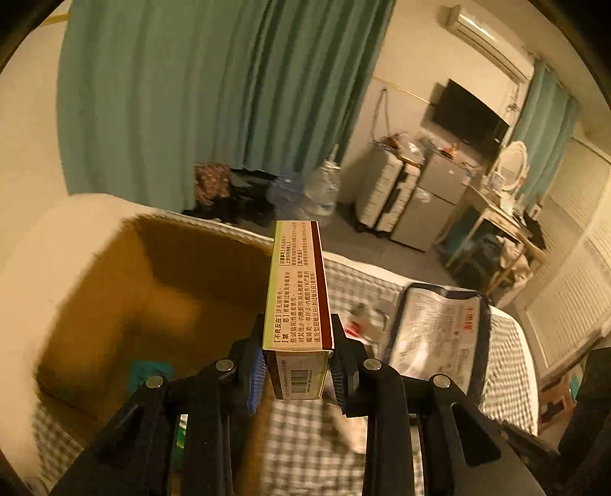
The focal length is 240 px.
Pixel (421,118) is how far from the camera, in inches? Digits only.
54.4
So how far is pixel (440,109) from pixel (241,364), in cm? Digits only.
202.1
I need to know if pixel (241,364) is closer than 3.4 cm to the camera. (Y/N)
N
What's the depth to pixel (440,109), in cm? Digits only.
126.2
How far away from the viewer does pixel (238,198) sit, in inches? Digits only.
56.5
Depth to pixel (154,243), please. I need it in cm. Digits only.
26.5
